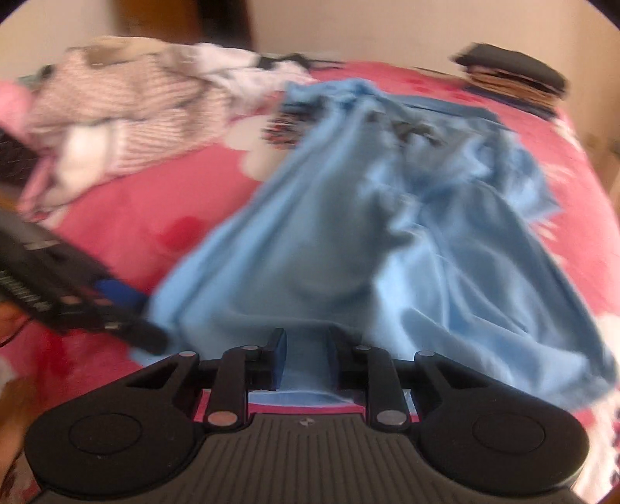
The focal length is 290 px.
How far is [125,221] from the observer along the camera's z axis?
0.26 m

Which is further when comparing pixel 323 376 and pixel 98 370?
pixel 98 370

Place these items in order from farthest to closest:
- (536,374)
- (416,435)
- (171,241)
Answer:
(171,241), (536,374), (416,435)

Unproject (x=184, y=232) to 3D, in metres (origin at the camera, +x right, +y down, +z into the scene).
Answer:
(-0.113, -0.032, 0.245)

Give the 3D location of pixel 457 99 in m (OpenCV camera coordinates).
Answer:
(0.307, -0.343, 0.462)

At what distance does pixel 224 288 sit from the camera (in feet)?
0.61

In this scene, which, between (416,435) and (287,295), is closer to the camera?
(416,435)

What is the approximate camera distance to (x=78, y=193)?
0.30m

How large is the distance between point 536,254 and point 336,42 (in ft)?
5.73

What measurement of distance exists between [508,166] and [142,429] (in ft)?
1.06

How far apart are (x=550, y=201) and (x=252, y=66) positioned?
44.4cm

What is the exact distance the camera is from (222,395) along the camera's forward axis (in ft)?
0.21

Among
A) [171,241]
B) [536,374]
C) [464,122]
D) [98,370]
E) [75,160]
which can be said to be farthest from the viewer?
[464,122]

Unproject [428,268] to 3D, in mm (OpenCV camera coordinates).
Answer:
(72, 1, 163)

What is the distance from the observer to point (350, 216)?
0.21 metres

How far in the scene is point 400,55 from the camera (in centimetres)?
120.0

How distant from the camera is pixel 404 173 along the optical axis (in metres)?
0.24

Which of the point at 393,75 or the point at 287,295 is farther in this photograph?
the point at 393,75

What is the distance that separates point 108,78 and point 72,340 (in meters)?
0.36

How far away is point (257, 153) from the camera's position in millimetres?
331

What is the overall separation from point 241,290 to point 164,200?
0.556ft

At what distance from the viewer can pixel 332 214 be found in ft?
0.72

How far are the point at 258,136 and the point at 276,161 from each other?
0.269 feet
